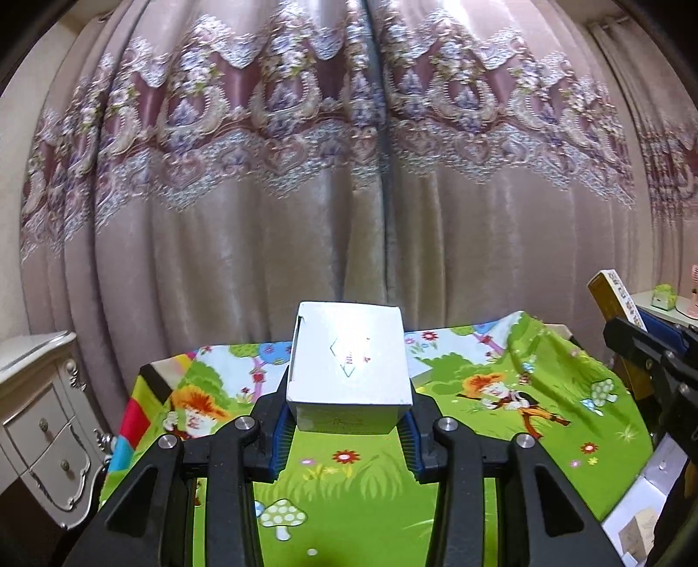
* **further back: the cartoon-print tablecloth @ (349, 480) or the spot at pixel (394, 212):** The spot at pixel (394, 212).
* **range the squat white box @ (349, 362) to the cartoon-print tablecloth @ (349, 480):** 315 millimeters.
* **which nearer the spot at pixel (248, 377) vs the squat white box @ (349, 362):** The squat white box @ (349, 362).
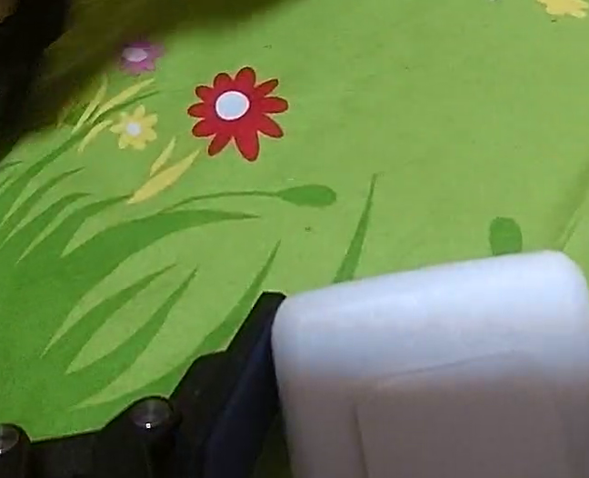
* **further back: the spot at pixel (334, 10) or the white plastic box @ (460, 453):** The spot at pixel (334, 10).
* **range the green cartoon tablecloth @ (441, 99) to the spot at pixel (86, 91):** 130 millimeters.
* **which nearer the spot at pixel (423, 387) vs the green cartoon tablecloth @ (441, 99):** The spot at pixel (423, 387).
